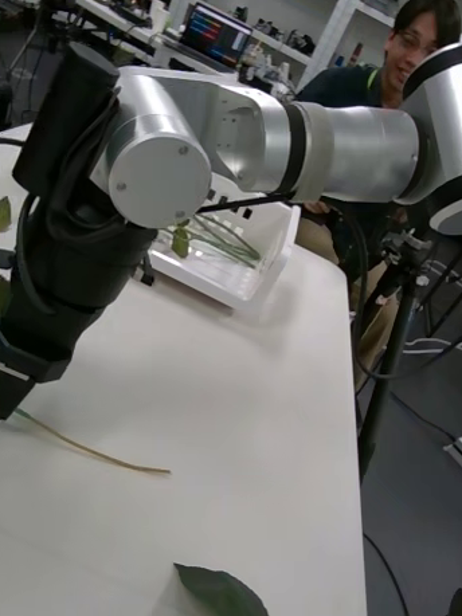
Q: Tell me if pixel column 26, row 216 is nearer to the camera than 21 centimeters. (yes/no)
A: No
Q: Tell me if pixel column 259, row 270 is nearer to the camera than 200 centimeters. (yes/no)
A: Yes
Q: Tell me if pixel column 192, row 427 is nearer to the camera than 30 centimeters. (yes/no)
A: No
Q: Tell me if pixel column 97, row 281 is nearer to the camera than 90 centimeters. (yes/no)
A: Yes
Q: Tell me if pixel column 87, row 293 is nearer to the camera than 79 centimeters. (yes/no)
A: Yes
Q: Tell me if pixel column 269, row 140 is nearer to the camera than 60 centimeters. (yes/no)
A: Yes
